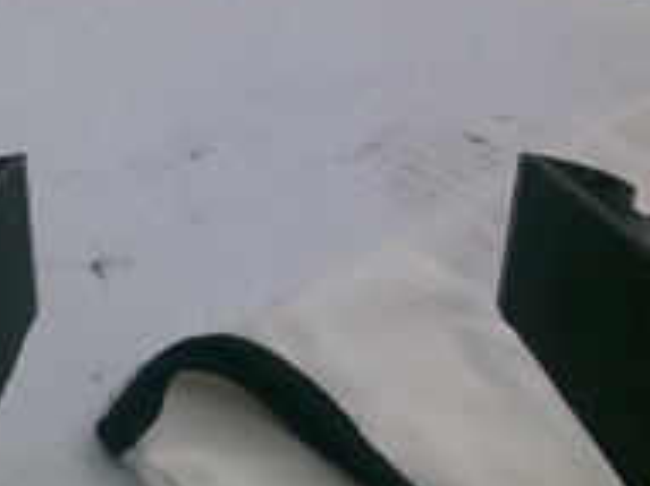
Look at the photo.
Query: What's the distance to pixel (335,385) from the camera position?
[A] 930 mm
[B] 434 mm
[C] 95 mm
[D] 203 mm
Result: [D] 203 mm
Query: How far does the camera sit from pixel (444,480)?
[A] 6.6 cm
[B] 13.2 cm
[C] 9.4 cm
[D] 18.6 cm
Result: [D] 18.6 cm
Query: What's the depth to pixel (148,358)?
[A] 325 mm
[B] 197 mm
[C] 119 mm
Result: [B] 197 mm
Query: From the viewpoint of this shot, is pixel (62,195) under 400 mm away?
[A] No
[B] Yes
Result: [B] Yes
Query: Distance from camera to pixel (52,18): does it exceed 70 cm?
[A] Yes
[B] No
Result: [B] No
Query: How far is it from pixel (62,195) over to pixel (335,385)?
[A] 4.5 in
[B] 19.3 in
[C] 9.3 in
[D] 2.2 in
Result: [A] 4.5 in
